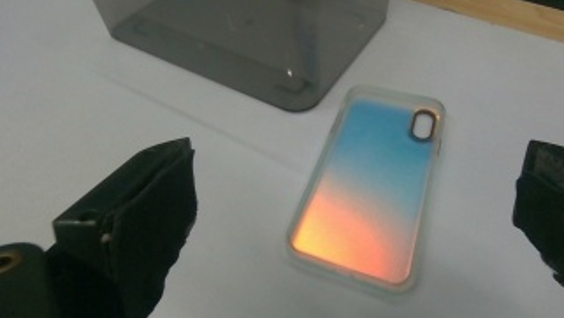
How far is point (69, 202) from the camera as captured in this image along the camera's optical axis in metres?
0.26

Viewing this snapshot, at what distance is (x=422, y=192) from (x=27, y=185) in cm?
25.9

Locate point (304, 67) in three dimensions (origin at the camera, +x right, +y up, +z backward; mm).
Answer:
(16, 62, -257)

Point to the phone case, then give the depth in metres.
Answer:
(371, 187), 0.245 metres

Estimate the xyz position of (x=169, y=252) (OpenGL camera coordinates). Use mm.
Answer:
(-23, -19, -81)

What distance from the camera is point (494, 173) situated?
0.797 ft

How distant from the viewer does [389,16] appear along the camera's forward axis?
359 mm

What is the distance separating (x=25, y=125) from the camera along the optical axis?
30.2 centimetres

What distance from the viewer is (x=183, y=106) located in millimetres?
303

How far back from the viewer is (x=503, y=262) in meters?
0.21

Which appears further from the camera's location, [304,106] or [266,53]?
[304,106]

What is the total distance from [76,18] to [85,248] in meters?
0.40

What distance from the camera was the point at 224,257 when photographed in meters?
0.23

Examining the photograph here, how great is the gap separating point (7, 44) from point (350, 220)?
35.6 cm

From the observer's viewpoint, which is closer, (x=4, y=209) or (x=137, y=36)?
(x=4, y=209)

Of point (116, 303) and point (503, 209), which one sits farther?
point (503, 209)

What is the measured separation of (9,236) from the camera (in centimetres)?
24.4

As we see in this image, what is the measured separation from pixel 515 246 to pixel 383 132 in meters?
0.11
